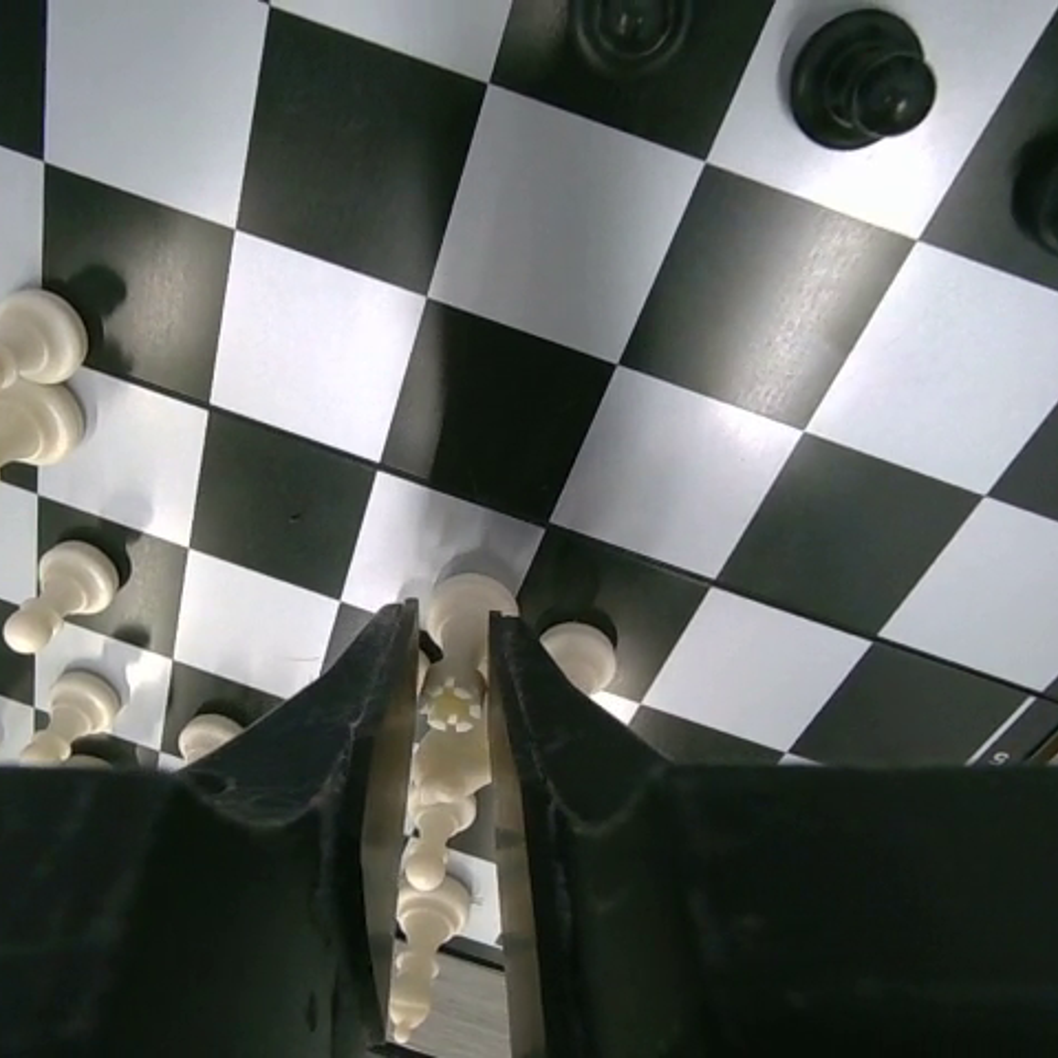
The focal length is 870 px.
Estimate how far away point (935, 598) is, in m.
0.148
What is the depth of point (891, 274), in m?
0.121
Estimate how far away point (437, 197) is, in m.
0.126
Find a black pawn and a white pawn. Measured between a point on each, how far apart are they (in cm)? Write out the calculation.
Black pawn: pixel (865, 82), depth ≈ 10.1 cm
White pawn: pixel (76, 571), depth ≈ 16.9 cm
Offset across the image ≈ 13.8 cm
Depth offset = 16.9 - 10.1 = 6.8 cm
Straight-line distance = √(offset across the image² + depth offset²) = √(13.8² + 6.8²) = 15.4 cm
